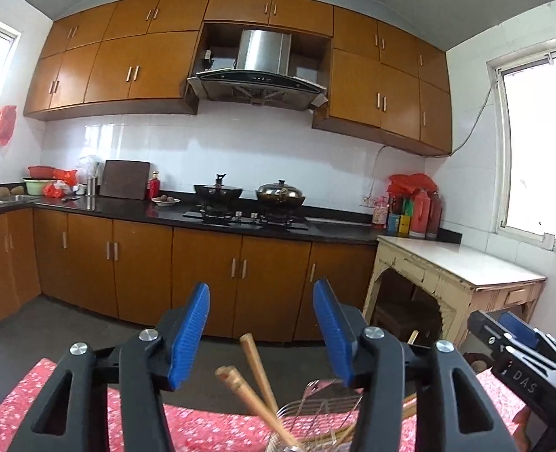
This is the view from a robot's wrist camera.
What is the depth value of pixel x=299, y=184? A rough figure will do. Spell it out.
one hundred eighty-six centimetres
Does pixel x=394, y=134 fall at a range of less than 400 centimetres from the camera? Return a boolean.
true
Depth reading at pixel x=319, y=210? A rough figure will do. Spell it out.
one hundred ninety centimetres
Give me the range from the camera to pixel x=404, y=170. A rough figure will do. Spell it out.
one hundred ninety-six centimetres
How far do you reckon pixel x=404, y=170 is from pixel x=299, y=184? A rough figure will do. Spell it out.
ninety-eight centimetres
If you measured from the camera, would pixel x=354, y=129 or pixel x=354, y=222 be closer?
pixel x=354, y=129
